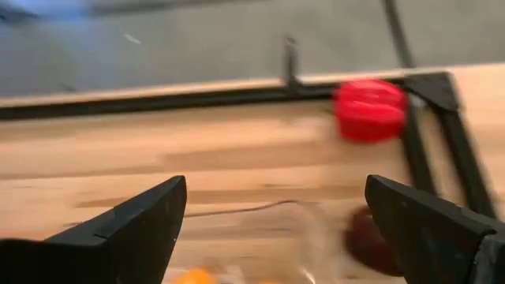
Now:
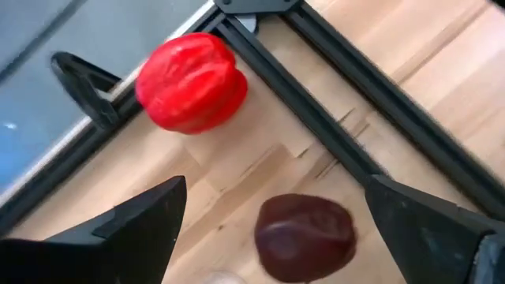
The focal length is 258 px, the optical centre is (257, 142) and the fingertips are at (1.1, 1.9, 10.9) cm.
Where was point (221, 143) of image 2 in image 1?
[347, 154]
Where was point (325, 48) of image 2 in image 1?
[459, 147]
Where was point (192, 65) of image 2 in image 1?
[382, 100]
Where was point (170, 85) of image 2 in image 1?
[363, 101]
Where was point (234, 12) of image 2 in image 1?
[416, 90]
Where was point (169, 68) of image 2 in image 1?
[369, 92]
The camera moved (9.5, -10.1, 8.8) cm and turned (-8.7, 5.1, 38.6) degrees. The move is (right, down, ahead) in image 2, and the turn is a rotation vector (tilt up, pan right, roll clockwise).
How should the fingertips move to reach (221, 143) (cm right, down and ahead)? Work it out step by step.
Match in image 1: (347, 154)
Lens distortion: small
Without the rotation = (347, 154) rotated by (8.7, -5.1, -38.6) degrees = (300, 66)
Shift in x = 300 - 221 = 79 px
Pixels from centre = 300 - 257 = 43 px
Depth = (focal length * move right - pixels from centre * move ahead) / shift = (258 * 9.5 - 43 * 8.8) / 79 = (2451 - 378.4) / 79 = 2072.6 / 79 = 26.2 cm
Right of the camera = (x - centre x) * depth / focal length = (221 - 257) * 26.2 / 258 = -3.7 cm
Down from the camera = (y - centre y) * depth / focal length = (143 - 142) * 26.2 / 258 = 0.1 cm
From the fingertips = (right, down, depth) - fingertips = (-3.7, 0.1, 26.2) - (1.1, 1.9, 10.9) = (-4.8, -1.8, 15.3) cm
Would the fingertips close on that exact spot? no
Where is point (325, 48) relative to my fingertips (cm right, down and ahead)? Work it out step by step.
Match in image 1: (459, 147)
Lens distortion: small
Without the rotation = (459, 147) rotated by (8.7, -5.1, -38.6) degrees = (382, -7)
Shift in x = 382 - 325 = 57 px
Pixels from centre = 382 - 257 = 125 px
Depth = (focal length * move right - pixels from centre * move ahead) / shift = (258 * 9.5 - 125 * 8.8) / 57 = (2451 - 1100) / 57 = 1351 / 57 = 23.7 cm
Right of the camera = (x - centre x) * depth / focal length = (325 - 257) * 23.7 / 258 = 6.2 cm
Down from the camera = (y - centre y) * depth / focal length = (48 - 142) * 23.7 / 258 = -8.6 cm
From the fingertips = (right, down, depth) - fingertips = (6.2, -8.6, 23.7) - (1.1, 1.9, 10.9) = (5.1, -10.5, 12.8) cm
Would the fingertips close on that exact spot? no
